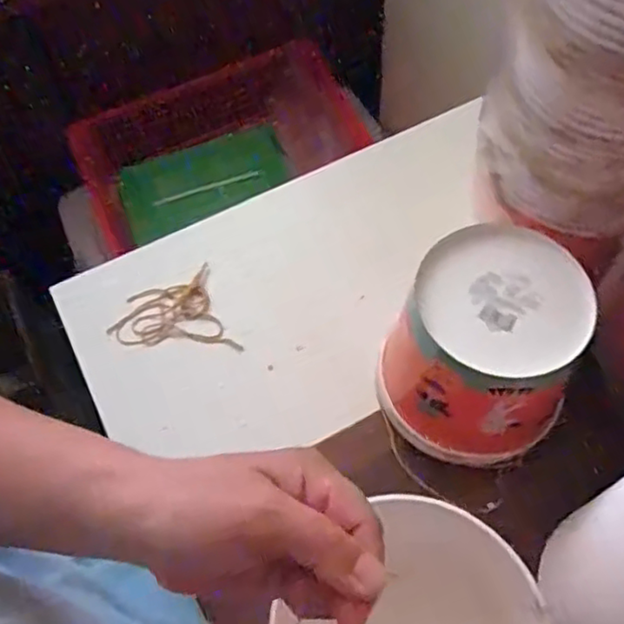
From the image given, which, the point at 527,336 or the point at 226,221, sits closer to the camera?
the point at 527,336

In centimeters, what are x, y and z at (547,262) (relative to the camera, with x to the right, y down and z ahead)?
(17.9, -3.7, 48.8)

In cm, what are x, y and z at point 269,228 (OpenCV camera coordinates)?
(-4.6, -9.2, 70.3)

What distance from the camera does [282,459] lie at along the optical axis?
0.280m

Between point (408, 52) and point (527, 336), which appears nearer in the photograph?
point (527, 336)

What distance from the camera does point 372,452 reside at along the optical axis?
590 mm

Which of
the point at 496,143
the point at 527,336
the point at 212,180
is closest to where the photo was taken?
the point at 527,336

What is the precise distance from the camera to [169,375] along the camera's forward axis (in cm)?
62.4

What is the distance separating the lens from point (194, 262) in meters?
0.679

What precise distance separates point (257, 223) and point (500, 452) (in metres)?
0.346

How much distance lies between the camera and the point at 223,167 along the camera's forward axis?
3.459 ft

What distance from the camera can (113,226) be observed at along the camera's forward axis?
3.628ft

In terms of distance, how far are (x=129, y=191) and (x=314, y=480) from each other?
896mm

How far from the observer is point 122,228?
111.5 centimetres

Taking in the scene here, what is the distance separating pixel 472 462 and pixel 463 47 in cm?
111.8

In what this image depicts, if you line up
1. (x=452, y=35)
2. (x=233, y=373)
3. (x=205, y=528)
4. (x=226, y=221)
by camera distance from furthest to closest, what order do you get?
(x=452, y=35) → (x=226, y=221) → (x=233, y=373) → (x=205, y=528)

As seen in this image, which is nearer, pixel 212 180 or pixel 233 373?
pixel 233 373

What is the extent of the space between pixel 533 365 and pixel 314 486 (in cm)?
23.4

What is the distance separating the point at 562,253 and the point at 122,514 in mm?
375

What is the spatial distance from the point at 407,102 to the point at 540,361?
1.182 metres

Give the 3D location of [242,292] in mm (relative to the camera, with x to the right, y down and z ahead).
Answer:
(-72, -20, 666)

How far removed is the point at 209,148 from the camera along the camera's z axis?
1.038 meters

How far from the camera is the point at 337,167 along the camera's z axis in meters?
0.745
